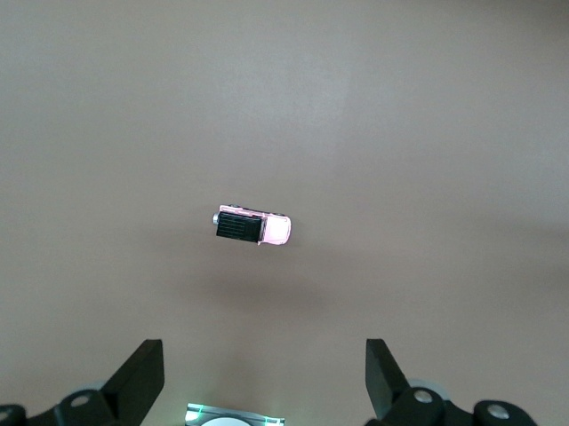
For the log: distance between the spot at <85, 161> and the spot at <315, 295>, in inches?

Best guess: 18.6 in.

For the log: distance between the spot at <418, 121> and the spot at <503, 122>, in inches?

Best guess: 5.9 in.

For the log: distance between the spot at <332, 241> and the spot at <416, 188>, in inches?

Best guess: 6.9 in.

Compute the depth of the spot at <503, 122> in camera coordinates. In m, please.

The camera is 0.589 m from the spot at <503, 122>.

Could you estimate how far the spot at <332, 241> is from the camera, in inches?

I'd estimate 24.6 in.

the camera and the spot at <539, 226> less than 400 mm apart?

Nope

